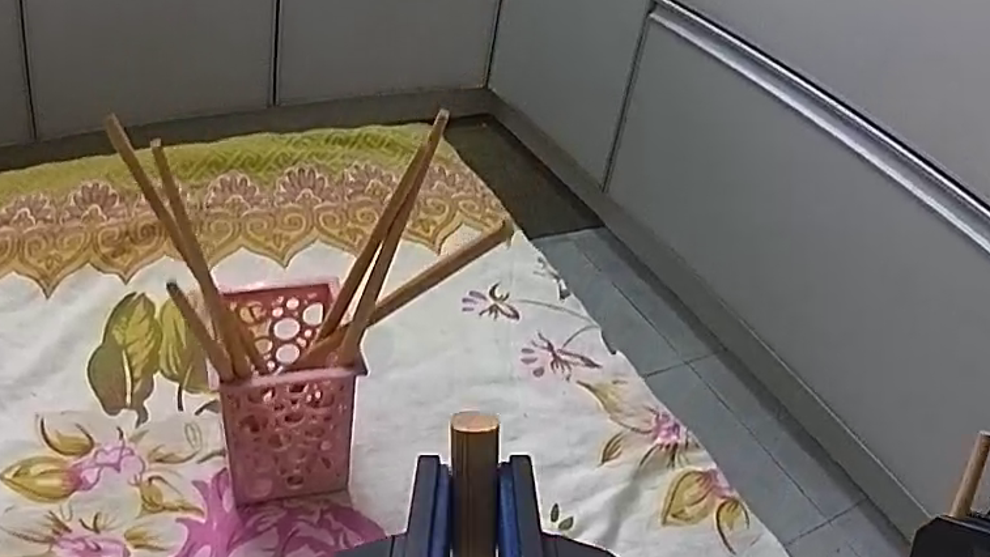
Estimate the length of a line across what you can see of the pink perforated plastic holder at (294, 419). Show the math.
Real size ~ 12.0 cm
Edge pixels: (279, 286), (304, 496)
Apparent size = sqrt((304 - 279)**2 + (496 - 286)**2) = 211 px
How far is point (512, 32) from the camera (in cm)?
138.4
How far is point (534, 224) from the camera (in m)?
1.298
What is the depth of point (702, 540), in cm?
45.3
